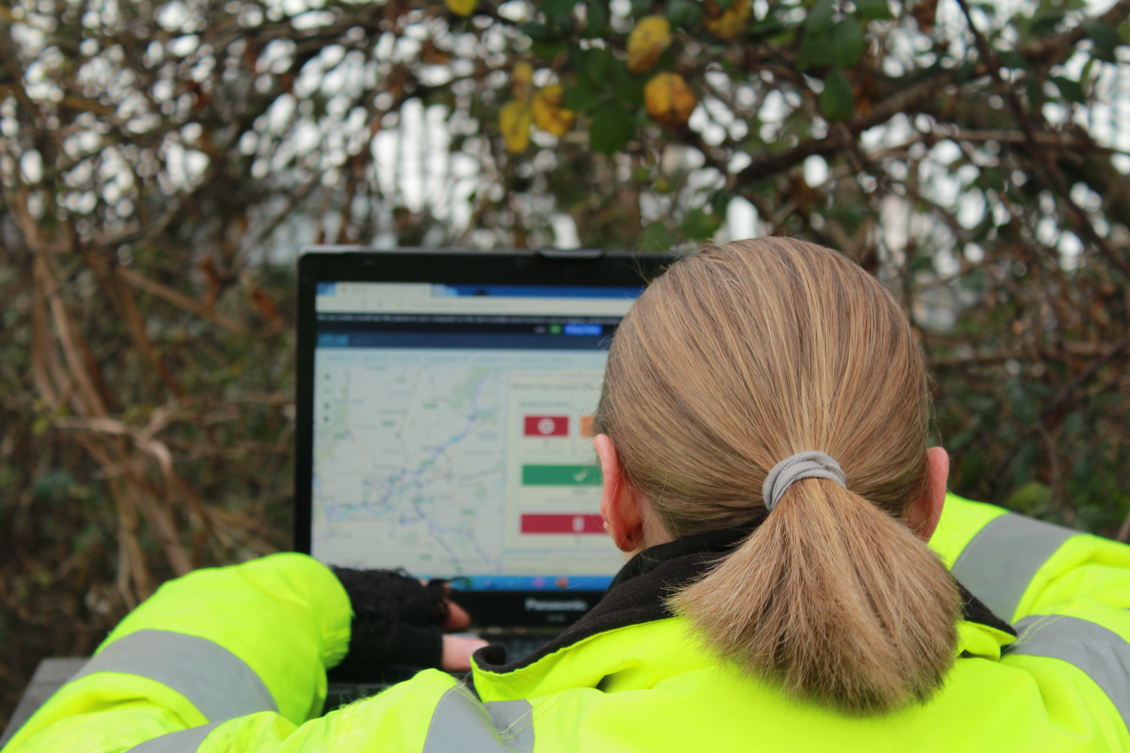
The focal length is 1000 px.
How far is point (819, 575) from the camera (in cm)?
34.8
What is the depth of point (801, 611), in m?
0.35
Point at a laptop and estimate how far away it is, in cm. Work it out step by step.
Location: (460, 426)
Opposite edges: (450, 253), (477, 632)
Span in pixels = √((477 - 450)² + (632 - 253)²) = 380 px
Physical span ≈ 23.3 cm
Distance = focal length · physical span / span in pixels = 1000 · 23.3 / 380 = 61.3 cm
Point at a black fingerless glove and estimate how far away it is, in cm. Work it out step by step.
Location: (391, 622)
Opposite edges: (353, 679), (418, 582)
Span in pixels = √((418 - 353)² + (679 - 582)²) = 117 px
Physical span ≈ 6.5 cm
Distance = focal length · physical span / span in pixels = 1000 · 6.5 / 117 = 55.6 cm
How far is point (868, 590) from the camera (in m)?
0.35
